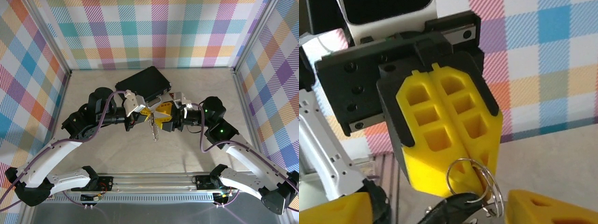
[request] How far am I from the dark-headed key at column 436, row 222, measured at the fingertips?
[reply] It's 1.3cm.
